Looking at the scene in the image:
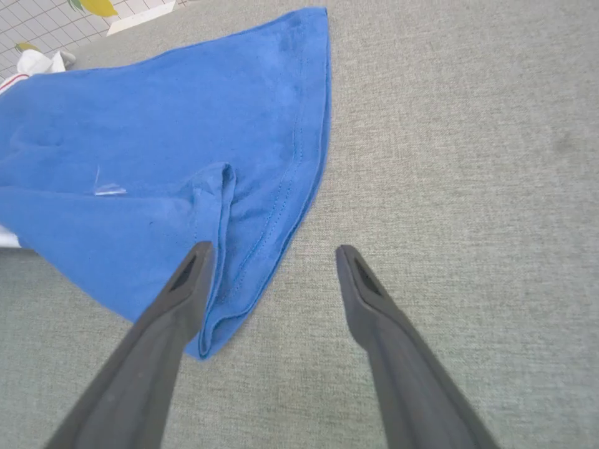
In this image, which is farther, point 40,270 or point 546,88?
point 40,270

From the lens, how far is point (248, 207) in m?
0.169

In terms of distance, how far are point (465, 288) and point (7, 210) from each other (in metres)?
0.245

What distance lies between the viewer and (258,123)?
0.640 feet

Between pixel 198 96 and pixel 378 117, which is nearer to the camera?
pixel 378 117

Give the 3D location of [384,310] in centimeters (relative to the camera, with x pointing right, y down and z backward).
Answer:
(2.1, 2.2, -8.1)

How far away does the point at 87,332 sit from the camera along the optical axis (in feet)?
0.572

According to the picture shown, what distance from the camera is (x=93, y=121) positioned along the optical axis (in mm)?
229

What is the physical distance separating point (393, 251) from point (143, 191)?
152mm

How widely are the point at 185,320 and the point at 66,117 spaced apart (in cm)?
25.1

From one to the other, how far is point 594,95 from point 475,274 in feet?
0.371

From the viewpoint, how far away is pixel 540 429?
118 millimetres

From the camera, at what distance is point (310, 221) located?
166 millimetres

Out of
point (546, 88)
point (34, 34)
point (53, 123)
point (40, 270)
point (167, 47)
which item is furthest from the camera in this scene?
point (34, 34)

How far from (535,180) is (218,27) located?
25.8 cm

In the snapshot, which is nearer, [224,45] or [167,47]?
[224,45]

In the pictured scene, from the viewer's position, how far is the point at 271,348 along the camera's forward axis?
14.8 centimetres

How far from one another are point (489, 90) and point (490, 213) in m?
0.072

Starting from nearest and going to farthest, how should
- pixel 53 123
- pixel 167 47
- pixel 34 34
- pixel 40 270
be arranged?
pixel 40 270
pixel 53 123
pixel 167 47
pixel 34 34

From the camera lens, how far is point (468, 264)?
144 millimetres

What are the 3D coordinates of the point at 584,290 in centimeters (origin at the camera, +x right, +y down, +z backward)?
(11.5, 2.7, -13.3)

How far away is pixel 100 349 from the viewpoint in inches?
6.63

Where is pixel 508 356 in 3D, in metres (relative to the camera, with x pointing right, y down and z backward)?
(0.082, 0.052, -0.129)
